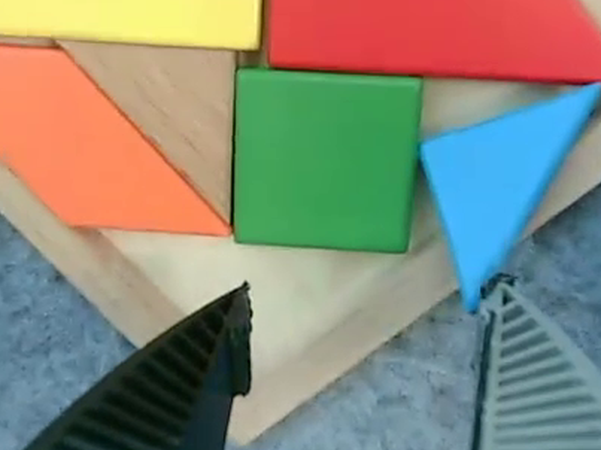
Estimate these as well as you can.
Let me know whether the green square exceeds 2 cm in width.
Yes.
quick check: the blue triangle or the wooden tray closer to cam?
The blue triangle.
